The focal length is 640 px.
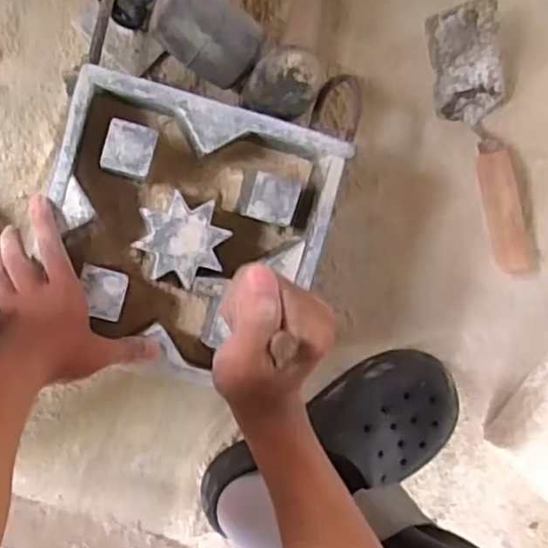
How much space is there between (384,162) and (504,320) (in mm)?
212

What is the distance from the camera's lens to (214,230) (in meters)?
0.524

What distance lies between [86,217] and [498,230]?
419mm

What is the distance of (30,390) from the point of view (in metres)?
0.341

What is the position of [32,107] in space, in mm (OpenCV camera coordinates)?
(-236, -162, 606)

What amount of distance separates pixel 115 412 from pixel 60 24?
0.388 m

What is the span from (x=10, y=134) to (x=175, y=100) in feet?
0.650

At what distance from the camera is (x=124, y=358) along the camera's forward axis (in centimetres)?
48.5

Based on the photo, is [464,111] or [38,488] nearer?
[38,488]

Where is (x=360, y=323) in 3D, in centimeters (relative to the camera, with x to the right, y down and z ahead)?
(8.8, 5.3, 69.9)

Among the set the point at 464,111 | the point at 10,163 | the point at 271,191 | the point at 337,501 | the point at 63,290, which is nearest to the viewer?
the point at 337,501

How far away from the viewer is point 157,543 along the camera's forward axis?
0.645 metres

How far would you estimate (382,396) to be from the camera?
0.622m

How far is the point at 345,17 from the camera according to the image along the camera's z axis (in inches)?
26.72

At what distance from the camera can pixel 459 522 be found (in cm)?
73.8

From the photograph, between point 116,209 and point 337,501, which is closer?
point 337,501

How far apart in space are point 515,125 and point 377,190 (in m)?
0.158

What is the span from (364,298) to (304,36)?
276 millimetres

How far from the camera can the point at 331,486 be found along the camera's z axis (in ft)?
1.313

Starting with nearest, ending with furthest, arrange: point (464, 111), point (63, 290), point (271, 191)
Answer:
1. point (63, 290)
2. point (271, 191)
3. point (464, 111)

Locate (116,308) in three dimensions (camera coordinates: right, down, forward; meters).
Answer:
(-0.128, 0.028, 0.507)

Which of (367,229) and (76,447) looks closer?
(76,447)

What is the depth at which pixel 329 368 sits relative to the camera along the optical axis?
690 millimetres
